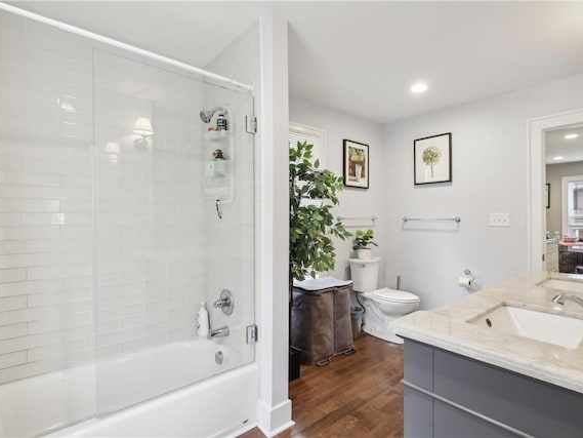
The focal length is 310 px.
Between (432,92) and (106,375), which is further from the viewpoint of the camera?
(432,92)

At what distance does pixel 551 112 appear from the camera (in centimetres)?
252

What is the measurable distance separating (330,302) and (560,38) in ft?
8.05

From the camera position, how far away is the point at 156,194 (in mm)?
2249

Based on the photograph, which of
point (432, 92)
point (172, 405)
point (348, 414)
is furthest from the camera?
point (432, 92)

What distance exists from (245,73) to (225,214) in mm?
934

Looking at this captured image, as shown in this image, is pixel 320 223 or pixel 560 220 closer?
pixel 320 223

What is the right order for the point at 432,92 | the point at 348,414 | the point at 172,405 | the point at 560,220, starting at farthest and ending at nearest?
the point at 560,220 → the point at 432,92 → the point at 348,414 → the point at 172,405

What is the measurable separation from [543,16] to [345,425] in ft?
8.68

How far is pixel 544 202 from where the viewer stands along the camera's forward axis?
2.58 metres

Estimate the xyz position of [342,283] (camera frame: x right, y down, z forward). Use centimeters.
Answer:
(48, 59, 285)

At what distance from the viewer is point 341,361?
267cm

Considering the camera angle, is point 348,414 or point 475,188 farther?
point 475,188

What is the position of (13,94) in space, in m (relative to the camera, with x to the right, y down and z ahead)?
(-1.51, -0.68, 1.78)

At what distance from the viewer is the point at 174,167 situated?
7.51 ft

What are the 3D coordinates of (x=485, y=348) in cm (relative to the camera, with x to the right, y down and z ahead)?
(58, 39, 91)

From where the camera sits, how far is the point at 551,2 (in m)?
1.62

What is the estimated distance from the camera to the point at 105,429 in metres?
1.44

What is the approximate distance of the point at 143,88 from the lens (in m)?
2.05

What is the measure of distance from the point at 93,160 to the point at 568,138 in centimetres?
599

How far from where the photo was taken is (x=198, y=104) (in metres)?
2.16

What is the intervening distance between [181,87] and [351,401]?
2363 mm

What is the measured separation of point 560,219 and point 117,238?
8442 mm
